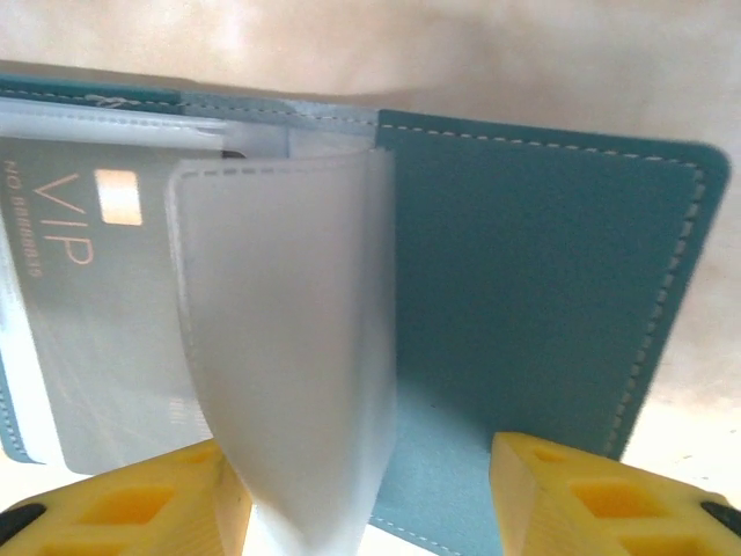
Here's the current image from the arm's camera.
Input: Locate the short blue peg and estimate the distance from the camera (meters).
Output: I can't spot any short blue peg.
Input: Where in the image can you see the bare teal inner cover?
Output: 533,290
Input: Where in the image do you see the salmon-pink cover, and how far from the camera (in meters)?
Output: I don't see any salmon-pink cover in this image.
